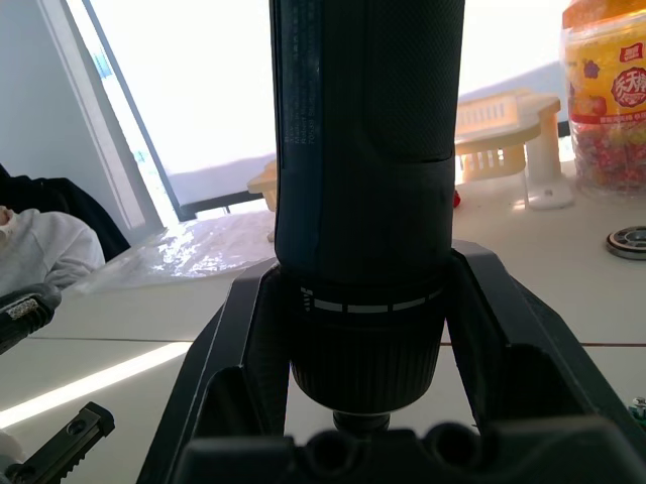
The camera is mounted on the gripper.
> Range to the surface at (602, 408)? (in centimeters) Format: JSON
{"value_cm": 6.0}
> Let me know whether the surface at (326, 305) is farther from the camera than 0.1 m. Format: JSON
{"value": false}
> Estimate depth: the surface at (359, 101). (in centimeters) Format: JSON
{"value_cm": 6.6}
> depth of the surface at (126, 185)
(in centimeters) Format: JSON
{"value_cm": 112.2}
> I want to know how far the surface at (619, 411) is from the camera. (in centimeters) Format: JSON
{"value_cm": 6.0}
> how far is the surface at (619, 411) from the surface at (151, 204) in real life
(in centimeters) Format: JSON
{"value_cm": 123.8}
